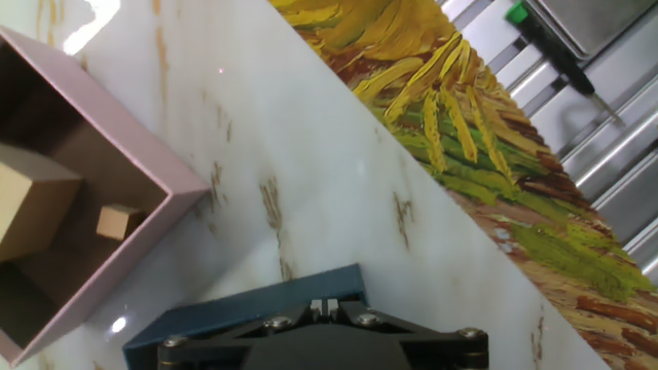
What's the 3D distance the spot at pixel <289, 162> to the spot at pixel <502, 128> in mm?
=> ~155mm.
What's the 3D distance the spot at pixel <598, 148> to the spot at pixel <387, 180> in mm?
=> ~153mm.
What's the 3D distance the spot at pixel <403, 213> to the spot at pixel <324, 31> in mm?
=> ~143mm.
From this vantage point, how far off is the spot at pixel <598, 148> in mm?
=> ~334mm.
